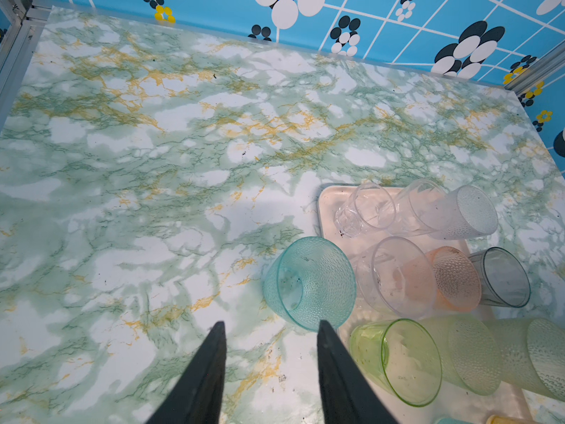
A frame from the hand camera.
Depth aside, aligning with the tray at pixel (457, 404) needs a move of 25 cm right and 29 cm down.
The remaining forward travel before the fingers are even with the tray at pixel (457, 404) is 10 cm.
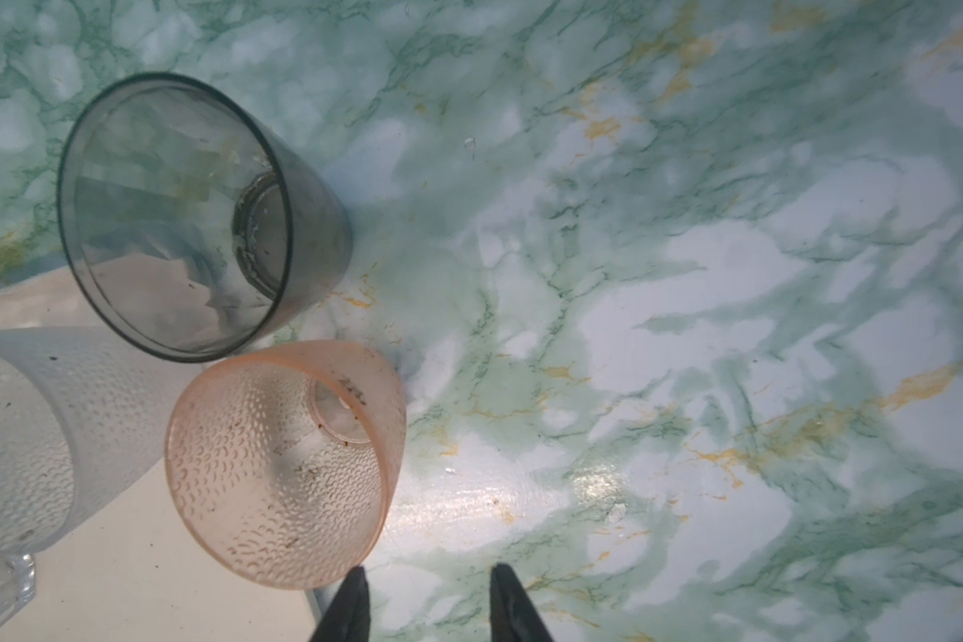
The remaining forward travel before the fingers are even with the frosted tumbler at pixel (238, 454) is 7 cm.
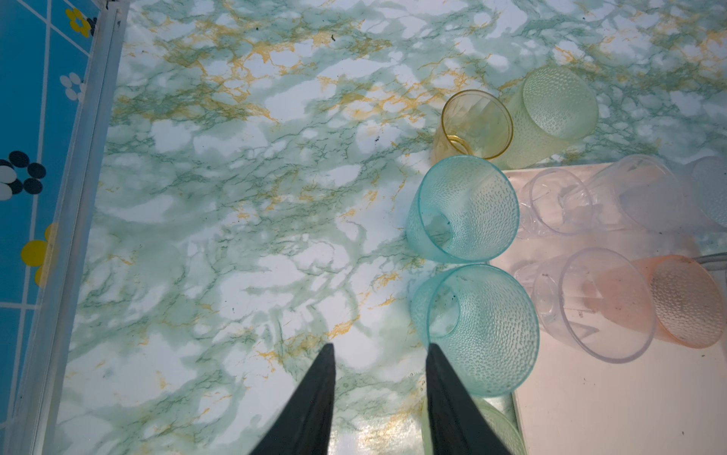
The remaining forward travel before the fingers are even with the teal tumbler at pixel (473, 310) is 13 cm.
